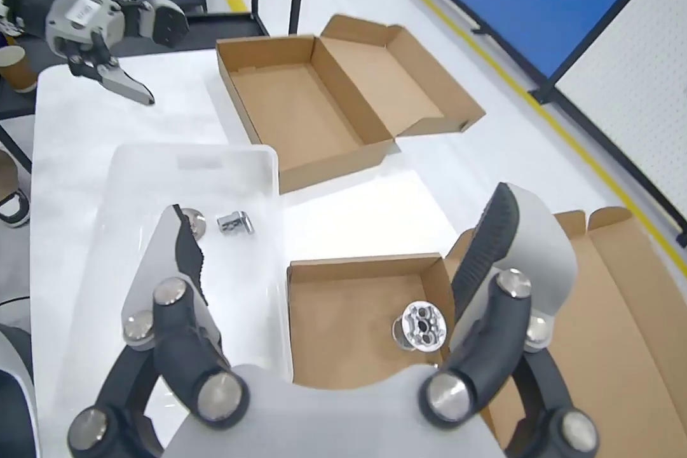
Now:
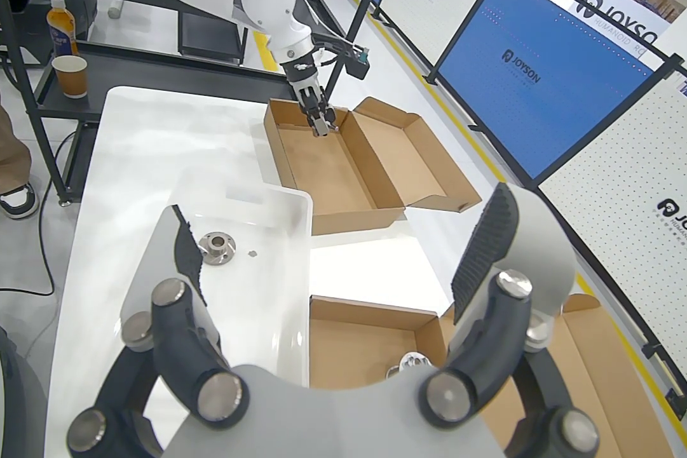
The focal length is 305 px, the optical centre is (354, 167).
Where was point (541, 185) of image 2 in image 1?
[558, 83]
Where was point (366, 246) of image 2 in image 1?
[355, 190]
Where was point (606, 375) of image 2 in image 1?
[643, 295]
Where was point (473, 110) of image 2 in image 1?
[474, 12]
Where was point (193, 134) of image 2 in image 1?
[137, 103]
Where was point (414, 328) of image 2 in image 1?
[419, 271]
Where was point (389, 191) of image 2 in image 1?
[374, 123]
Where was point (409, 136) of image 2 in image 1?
[394, 53]
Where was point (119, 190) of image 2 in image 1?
[63, 185]
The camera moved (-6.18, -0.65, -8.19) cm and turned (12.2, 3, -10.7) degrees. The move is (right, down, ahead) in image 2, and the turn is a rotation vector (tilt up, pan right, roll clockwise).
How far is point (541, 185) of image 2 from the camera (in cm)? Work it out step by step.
Same point in image 1: (558, 83)
Lens distortion: too large to triangulate
Depth ≈ 171.9 cm
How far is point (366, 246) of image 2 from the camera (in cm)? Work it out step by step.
Same point in image 1: (355, 190)
Lens distortion: small
With the camera's turn undone = (355, 190) rotated by (-12.2, -3, 10.7) degrees = (328, 255)
Shift in x = 328 − 366 = -38 px
Pixels from centre = 328 − 354 = -26 px
Depth = (focal length × move right − pixels from centre × move ahead) / shift = (305 × (-6.18) − (-26) × (-8.19)) / (-38) = (-1884.9 − 212.94) / (-38) = -2097.84 / (-38) = 55.2 cm
